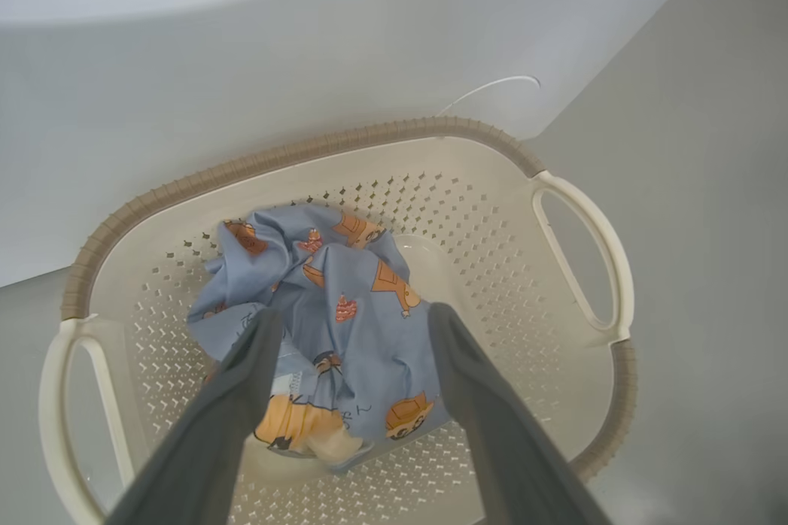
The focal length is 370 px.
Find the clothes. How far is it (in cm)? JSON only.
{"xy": [330, 288], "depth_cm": 22.7}
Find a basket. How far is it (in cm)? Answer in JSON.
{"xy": [307, 148], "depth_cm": 22.1}
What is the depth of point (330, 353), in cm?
22.3
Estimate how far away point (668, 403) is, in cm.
33.2
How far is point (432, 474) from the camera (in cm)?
23.4
